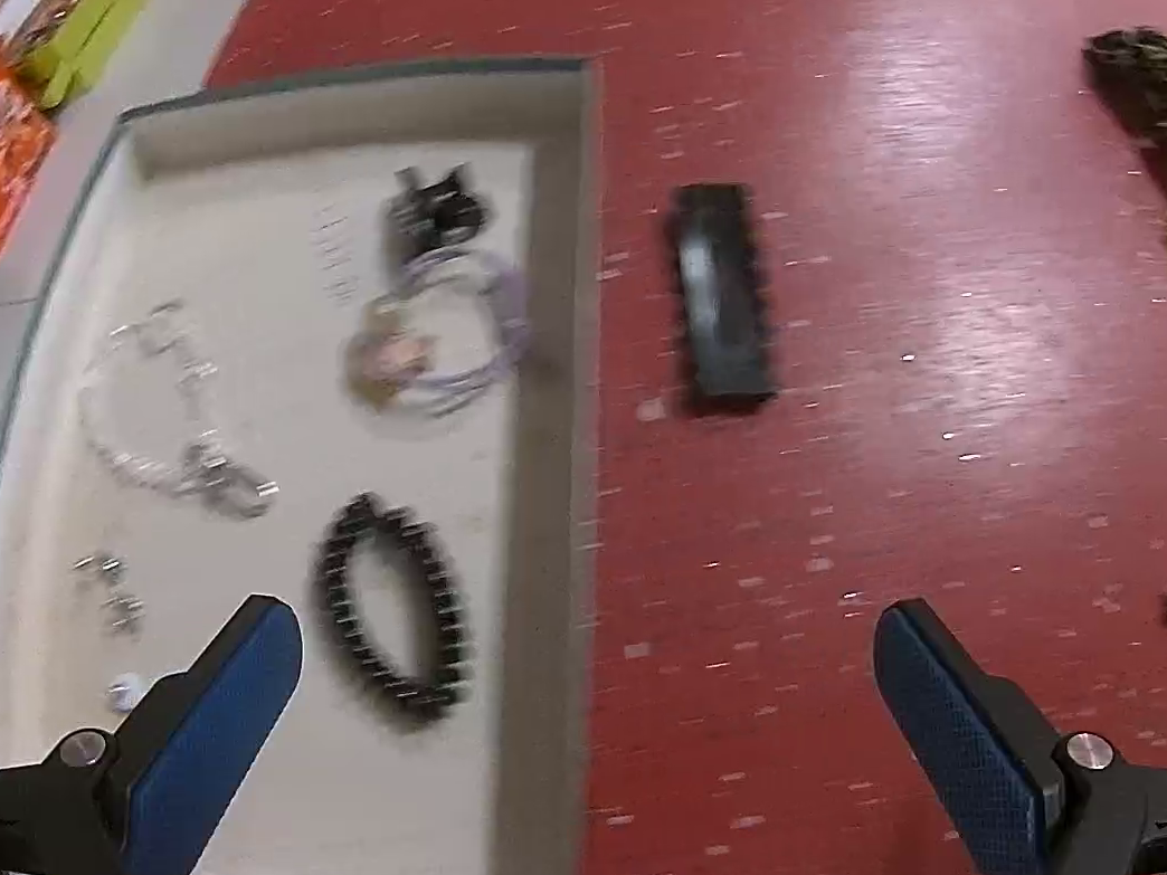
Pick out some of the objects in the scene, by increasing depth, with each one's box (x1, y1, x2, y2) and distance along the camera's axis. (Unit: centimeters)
black beaded bracelet: [315, 493, 466, 723]; 17.1 cm
silver earring: [107, 673, 148, 715]; 17.6 cm
silver earring: [74, 551, 144, 635]; 18.8 cm
silver bracelet: [79, 301, 278, 519]; 20.4 cm
black rectangular object: [671, 183, 777, 407]; 22.3 cm

